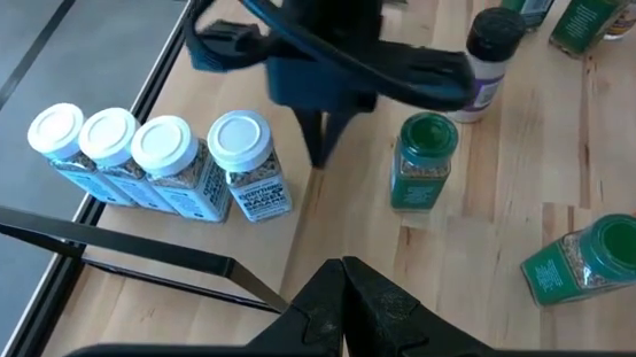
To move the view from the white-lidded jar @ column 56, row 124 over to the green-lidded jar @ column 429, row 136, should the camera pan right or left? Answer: right
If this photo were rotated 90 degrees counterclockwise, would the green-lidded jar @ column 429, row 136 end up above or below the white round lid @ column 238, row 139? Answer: above
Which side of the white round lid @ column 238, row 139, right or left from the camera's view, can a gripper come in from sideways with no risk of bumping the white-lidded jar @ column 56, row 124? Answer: right
